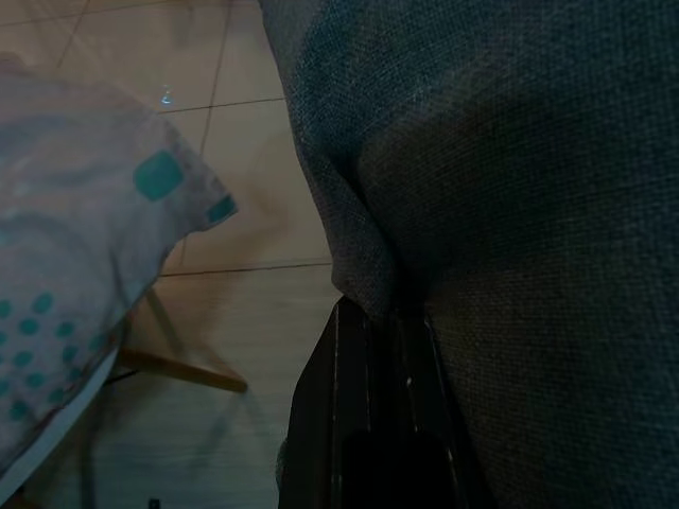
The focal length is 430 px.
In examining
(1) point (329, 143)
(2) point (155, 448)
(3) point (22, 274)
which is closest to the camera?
(1) point (329, 143)

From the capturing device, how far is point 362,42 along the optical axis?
0.254ft

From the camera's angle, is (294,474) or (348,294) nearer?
(294,474)

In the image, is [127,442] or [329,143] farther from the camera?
[127,442]

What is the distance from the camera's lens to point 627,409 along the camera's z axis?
58 millimetres

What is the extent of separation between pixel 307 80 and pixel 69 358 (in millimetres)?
393

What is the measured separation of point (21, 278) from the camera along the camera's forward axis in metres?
0.35

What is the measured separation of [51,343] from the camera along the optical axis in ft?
1.19

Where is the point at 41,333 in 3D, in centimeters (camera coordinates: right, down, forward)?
(-25.2, 6.7, 35.8)

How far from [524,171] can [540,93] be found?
1.1 centimetres

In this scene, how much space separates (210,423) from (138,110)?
621mm

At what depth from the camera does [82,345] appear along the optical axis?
0.38 meters

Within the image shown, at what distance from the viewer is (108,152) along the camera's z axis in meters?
0.38

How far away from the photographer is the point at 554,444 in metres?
0.06

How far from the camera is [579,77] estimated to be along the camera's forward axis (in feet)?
0.19

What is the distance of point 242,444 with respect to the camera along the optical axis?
31.38 inches

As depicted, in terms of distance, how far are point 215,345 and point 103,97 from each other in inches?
22.95

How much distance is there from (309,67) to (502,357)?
6.2cm

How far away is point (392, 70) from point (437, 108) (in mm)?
13

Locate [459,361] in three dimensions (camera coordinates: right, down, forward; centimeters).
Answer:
(1.9, 1.8, 7.4)

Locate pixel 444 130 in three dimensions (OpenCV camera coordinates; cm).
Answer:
(1.5, -1.9, 6.8)

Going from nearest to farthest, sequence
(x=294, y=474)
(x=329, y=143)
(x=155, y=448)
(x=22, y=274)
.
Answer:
1. (x=294, y=474)
2. (x=329, y=143)
3. (x=22, y=274)
4. (x=155, y=448)

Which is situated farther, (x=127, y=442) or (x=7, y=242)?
(x=127, y=442)
